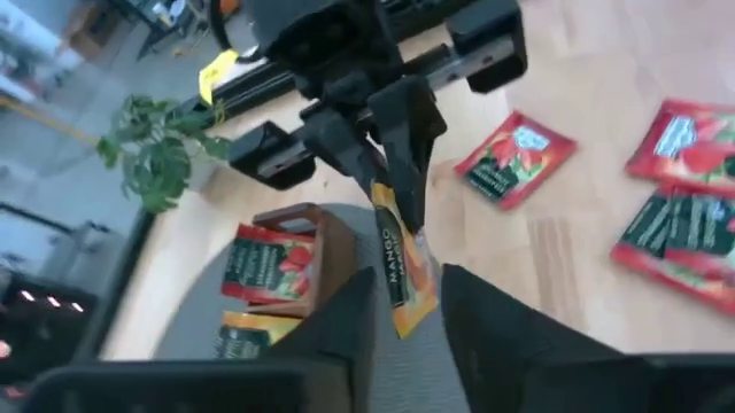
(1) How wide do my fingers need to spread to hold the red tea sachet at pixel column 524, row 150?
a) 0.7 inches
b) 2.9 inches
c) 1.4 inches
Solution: b
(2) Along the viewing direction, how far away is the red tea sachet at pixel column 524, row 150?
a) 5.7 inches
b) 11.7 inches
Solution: b
